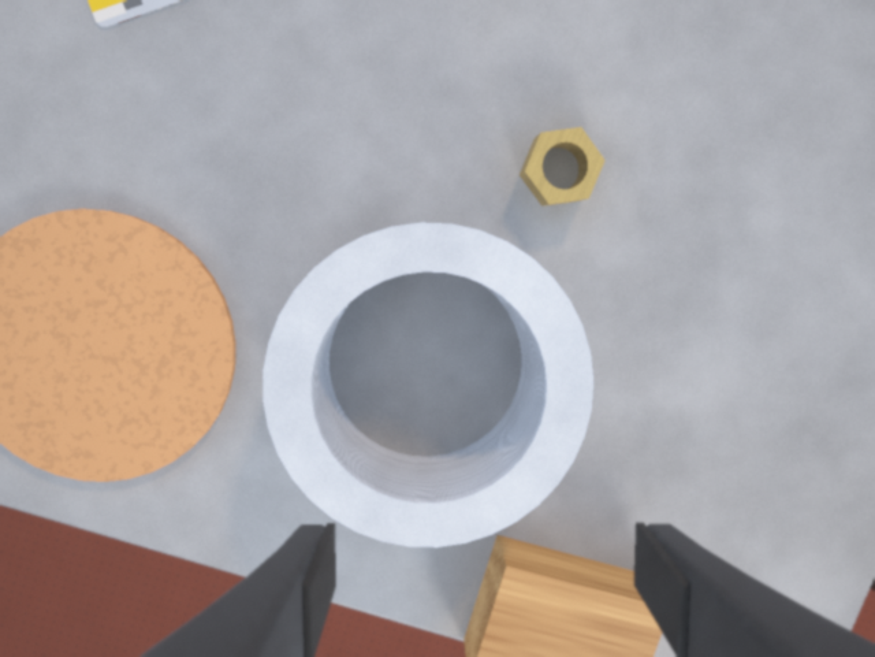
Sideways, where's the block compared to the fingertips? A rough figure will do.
Right: 35mm
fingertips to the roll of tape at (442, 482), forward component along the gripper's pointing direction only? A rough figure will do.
~95mm
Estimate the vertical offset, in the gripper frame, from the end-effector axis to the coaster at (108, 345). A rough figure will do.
Up: 28mm
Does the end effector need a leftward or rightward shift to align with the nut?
Right
